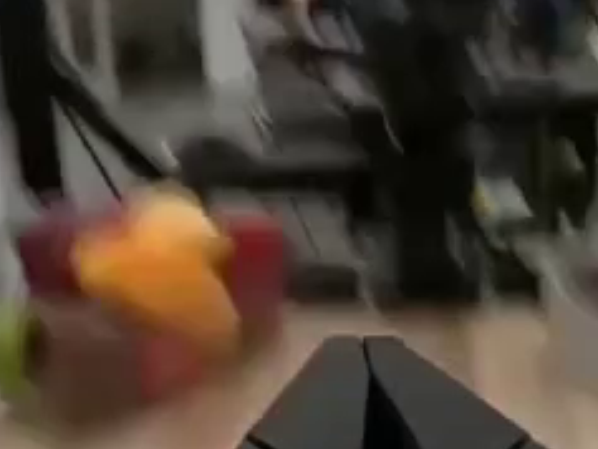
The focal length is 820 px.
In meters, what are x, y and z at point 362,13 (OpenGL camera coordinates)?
(0.043, 0.146, -0.573)

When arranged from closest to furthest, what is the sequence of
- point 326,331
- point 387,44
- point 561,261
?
point 387,44
point 561,261
point 326,331

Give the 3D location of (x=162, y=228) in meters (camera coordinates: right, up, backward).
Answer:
(-0.097, -0.003, -0.584)

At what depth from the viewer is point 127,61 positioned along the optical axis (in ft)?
16.277

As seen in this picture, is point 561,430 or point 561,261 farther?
point 561,261

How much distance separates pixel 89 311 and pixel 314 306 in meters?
0.283

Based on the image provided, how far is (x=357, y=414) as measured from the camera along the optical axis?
0.265 feet

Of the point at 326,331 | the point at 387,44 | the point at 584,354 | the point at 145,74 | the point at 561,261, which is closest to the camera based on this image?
the point at 387,44

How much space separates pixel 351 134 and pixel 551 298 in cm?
75.3

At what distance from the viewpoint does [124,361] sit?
0.537 m

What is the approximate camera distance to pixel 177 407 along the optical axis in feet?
1.902

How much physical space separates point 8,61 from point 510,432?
2.435 ft

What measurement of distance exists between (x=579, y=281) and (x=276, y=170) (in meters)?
0.605

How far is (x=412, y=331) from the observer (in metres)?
0.696

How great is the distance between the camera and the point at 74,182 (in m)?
0.801

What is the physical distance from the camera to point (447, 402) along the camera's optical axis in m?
0.083

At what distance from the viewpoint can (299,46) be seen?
0.594 metres

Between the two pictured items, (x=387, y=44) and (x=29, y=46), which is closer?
(x=387, y=44)

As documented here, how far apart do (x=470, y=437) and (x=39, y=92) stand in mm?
738

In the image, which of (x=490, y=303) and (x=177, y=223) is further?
(x=490, y=303)

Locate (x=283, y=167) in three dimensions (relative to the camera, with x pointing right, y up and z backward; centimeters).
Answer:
(-2.2, 8.0, -116.9)

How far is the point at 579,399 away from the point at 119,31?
469.5cm

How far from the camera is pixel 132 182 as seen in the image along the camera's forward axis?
784 mm
